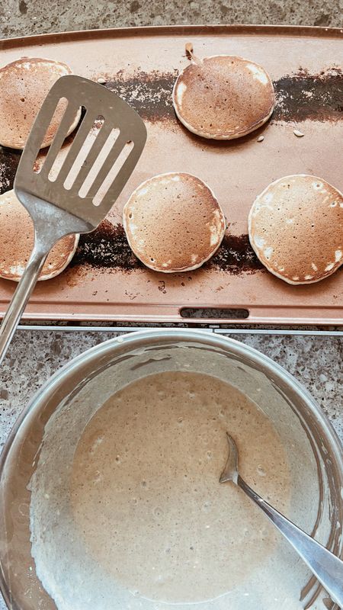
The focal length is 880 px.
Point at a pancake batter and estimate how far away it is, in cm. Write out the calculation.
Position in the image: (177, 489)
Edge pixels: (172, 601), (179, 372)
Span in the image = √((179 - 172)² + (601 - 372)²) = 229 px
True span ≈ 17.4 cm
Distance = focal length · true span / span in the image = 880 · 17.4 / 229 = 66.9 cm
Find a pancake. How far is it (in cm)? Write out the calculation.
Position in the image: (174, 223)
Edge pixels: (136, 190), (211, 255)
Span in the image = √((211 - 136)² + (255 - 190)²) = 99 px
True span ≈ 8.7 cm
Distance = focal length · true span / span in the image = 880 · 8.7 / 99 = 77.3 cm
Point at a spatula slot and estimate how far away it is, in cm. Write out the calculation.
Position in the image: (52, 130)
Edge pixels: (34, 171), (65, 97)
Span in the image = √((65 - 34)² + (171 - 97)²) = 80 px
True span ≈ 7.1 cm
Distance = focal length · true span / span in the image = 880 · 7.1 / 80 = 78.1 cm
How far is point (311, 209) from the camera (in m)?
0.764
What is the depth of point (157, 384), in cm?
67.4
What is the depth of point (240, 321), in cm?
75.1
